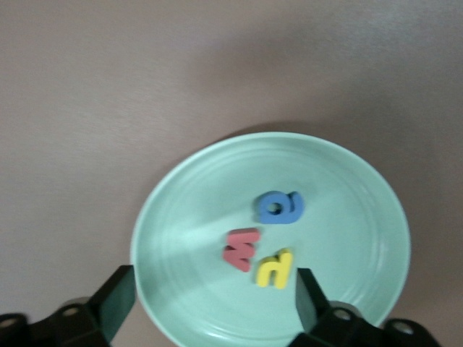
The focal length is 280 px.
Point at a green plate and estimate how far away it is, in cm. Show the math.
Location: (180, 216)
Edge pixels: (132, 239), (409, 239)
Apparent span = 409 - 132 = 277 px
True span: about 19.5 cm
Depth = focal length * true span / apparent span = 280 * 19.5 / 277 = 19.7 cm
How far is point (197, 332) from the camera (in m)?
0.232
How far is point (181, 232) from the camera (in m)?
0.217
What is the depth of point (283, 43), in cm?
18.7
